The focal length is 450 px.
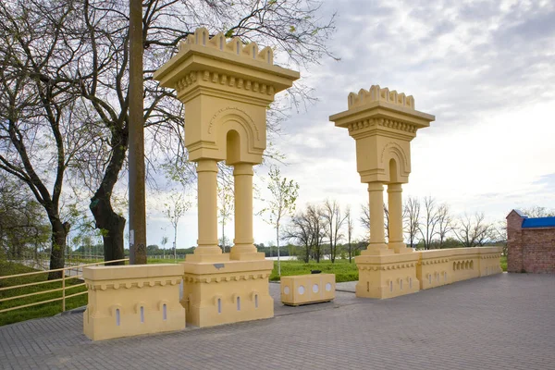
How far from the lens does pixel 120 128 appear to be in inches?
619

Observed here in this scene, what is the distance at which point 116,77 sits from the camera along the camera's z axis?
15680 millimetres

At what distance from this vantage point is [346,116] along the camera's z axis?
12.6m

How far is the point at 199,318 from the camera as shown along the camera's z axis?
8.34 metres

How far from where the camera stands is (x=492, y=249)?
692 inches

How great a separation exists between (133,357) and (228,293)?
2.72 metres

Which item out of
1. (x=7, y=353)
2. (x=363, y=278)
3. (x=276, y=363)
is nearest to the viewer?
(x=276, y=363)

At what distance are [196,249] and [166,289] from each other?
114cm

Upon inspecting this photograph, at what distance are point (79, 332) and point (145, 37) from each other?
11.4 metres

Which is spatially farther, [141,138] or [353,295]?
[353,295]

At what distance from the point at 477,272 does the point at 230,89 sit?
12.4 m

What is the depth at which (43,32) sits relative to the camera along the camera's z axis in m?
12.6

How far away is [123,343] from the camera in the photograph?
716cm

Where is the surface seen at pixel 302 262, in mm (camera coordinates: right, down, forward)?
(2483, 7540, 43625)

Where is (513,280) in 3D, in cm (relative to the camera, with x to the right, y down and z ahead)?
(800, 324, 1512)

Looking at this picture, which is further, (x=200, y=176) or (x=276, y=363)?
(x=200, y=176)

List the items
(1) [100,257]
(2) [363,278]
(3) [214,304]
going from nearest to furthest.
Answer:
(3) [214,304] < (2) [363,278] < (1) [100,257]

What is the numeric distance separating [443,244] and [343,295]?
3667 cm

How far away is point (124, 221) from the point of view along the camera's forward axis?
55.3 feet

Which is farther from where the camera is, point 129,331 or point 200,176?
point 200,176

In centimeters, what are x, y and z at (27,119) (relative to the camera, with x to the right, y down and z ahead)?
(-751, -196, 1341)

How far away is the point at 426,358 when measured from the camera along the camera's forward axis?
599cm

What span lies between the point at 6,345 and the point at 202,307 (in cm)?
332
